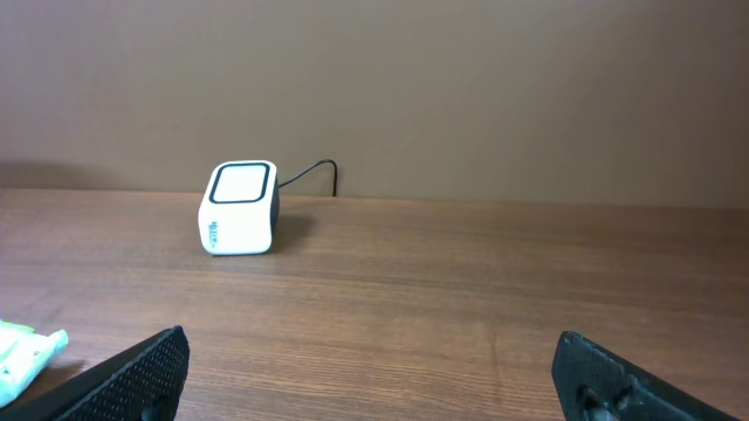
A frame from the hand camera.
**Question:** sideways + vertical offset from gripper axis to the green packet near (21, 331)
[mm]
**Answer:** 294 mm to the left; 154 mm down.

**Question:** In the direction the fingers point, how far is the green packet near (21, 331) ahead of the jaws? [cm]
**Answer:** 17.1 cm.

